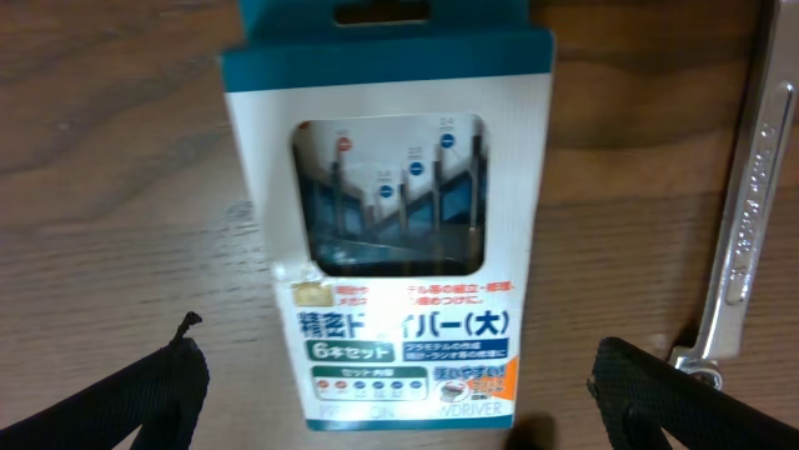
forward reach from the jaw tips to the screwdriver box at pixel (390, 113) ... 24 millimeters
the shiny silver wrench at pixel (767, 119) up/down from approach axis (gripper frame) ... up: 51 millimeters
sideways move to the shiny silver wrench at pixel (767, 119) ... right: 102 millimeters
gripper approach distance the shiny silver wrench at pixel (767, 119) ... 41 millimeters
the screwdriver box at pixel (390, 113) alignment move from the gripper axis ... left: 1 millimeter and up: 55 millimeters
